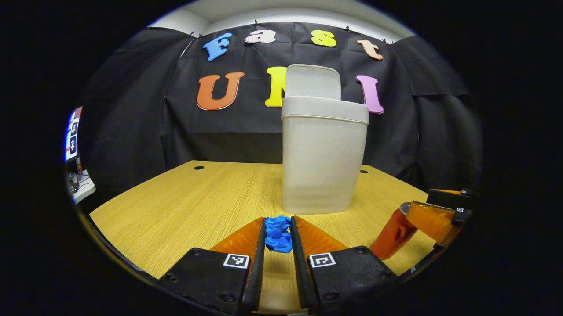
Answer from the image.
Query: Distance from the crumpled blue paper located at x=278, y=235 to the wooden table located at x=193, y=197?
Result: ~32.0 cm
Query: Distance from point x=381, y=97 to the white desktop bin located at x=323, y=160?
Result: ~77.7 cm
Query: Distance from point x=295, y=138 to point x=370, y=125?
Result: ~66.2 cm
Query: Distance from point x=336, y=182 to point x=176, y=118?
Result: ~89.6 cm
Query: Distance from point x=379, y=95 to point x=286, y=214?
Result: ~89.2 cm
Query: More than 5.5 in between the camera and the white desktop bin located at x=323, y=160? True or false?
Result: true
